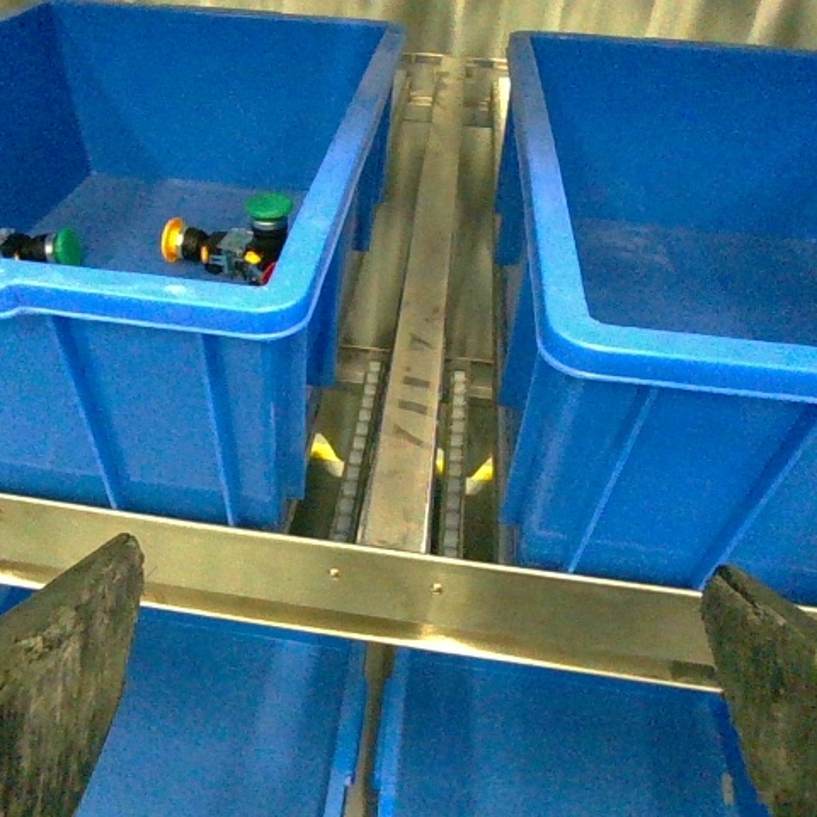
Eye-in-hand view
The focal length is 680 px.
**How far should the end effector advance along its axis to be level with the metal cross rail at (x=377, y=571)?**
18.2 centimeters

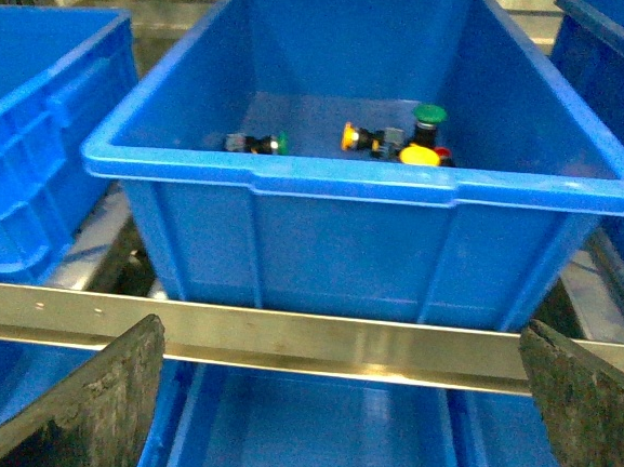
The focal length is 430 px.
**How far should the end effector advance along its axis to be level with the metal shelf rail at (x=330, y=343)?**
18.0 centimeters

